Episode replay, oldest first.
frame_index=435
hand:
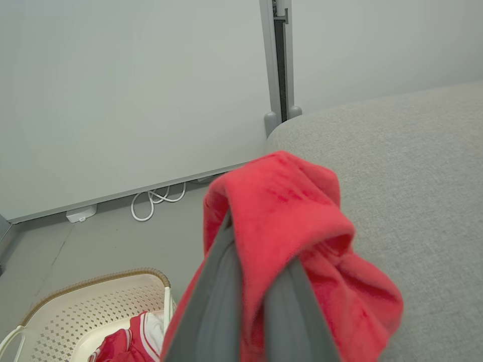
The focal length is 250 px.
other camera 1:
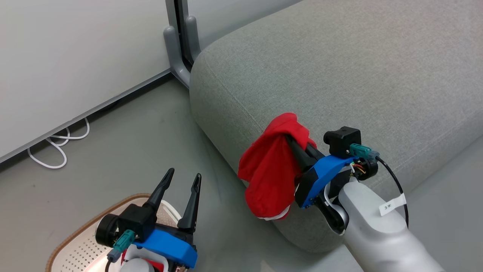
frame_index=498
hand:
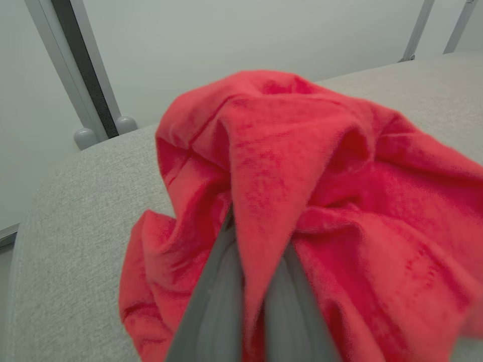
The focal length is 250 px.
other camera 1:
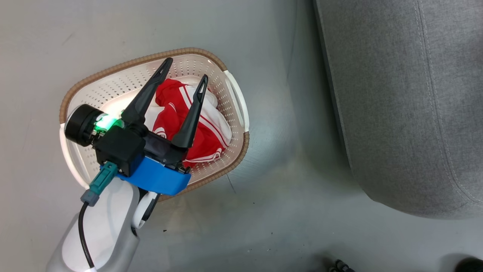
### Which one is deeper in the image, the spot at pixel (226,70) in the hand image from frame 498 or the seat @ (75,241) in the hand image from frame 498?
The spot at pixel (226,70) in the hand image from frame 498, it's more distant.

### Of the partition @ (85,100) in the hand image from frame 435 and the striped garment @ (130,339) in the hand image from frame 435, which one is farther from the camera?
That would be the partition.

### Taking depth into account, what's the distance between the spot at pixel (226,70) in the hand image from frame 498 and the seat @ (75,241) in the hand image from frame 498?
Best guess: 51.2 cm.

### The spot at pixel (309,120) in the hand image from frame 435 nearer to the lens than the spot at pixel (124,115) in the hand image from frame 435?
Yes.

